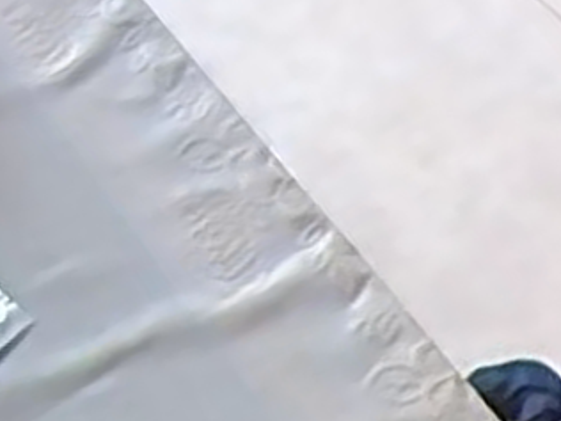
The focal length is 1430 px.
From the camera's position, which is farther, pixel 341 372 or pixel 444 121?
pixel 444 121

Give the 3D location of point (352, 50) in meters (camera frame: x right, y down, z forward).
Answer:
(0.063, -0.142, 1.269)

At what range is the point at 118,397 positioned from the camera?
19.41 inches

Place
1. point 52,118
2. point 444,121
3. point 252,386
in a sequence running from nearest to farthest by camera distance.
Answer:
point 252,386 < point 52,118 < point 444,121

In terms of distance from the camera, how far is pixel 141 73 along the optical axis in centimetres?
57.1

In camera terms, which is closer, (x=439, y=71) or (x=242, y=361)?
(x=242, y=361)

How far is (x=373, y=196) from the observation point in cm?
120.3

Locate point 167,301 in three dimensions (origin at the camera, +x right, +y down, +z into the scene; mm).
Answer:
(-41, 33, 516)

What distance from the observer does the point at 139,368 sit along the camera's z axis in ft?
1.64

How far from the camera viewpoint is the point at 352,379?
1.632 ft

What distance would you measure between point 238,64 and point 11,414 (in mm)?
807

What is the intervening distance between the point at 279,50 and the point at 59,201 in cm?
74.9

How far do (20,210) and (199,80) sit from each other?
8.9cm

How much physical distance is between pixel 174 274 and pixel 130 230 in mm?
26

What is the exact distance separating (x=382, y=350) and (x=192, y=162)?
107 mm

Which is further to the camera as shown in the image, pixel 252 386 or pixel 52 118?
pixel 52 118

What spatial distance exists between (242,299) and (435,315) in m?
0.64

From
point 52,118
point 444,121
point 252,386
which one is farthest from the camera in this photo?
point 444,121

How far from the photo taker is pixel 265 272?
0.52m

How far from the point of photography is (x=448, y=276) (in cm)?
115.2

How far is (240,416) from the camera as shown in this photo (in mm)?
489

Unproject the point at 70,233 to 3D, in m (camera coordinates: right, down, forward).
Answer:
(-0.079, 0.009, 0.533)

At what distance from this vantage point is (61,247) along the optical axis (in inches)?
20.85
